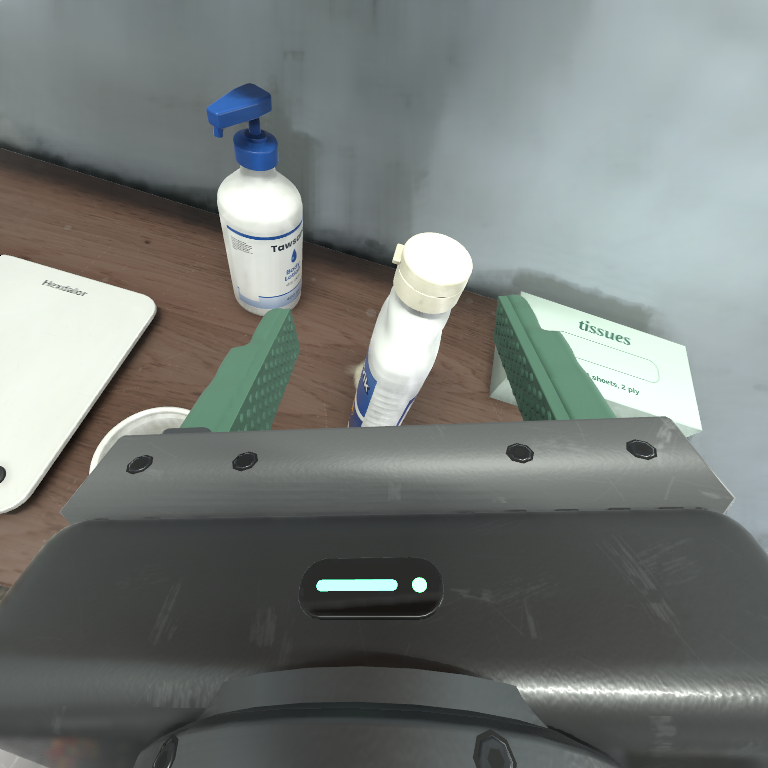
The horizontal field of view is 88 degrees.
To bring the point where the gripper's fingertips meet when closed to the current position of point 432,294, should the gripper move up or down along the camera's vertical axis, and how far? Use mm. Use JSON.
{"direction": "up", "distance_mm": 23}

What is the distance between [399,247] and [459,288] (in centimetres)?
4.0

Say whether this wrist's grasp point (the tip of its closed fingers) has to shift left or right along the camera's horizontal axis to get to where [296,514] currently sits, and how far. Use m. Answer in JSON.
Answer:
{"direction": "left", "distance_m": 0.019}

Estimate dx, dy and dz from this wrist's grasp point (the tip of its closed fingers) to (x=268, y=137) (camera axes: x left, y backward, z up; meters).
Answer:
(0.093, -0.143, 0.165)

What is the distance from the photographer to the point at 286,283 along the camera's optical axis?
0.397m

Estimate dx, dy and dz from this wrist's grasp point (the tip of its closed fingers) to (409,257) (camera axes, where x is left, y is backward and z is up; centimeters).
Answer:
(-0.9, -4.7, 4.2)

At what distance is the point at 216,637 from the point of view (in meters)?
0.049

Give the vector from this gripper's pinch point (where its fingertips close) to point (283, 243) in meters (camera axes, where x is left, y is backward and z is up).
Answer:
(0.093, -0.190, 0.100)

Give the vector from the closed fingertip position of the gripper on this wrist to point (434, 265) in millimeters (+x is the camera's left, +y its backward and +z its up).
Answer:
(-23, -47, 38)

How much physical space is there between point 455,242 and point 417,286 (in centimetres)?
3.7

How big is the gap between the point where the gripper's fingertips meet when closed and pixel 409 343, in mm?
77

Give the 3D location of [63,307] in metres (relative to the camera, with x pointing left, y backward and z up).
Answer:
(0.301, -0.373, 0.072)

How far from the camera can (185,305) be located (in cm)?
42.1

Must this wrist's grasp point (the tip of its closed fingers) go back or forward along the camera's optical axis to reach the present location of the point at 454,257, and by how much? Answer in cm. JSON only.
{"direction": "forward", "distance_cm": 5.4}

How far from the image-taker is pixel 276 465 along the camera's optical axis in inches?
2.87

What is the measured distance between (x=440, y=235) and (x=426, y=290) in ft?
0.123

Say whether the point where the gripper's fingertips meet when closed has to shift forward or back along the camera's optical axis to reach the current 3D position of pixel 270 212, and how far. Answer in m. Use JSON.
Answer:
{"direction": "forward", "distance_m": 0.165}

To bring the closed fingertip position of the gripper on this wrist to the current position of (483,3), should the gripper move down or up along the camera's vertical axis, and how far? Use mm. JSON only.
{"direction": "up", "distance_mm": 259}

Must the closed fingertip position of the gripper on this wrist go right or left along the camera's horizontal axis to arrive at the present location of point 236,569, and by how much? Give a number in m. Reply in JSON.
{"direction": "left", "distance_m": 0.025}

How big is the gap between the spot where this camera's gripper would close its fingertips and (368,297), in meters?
0.324
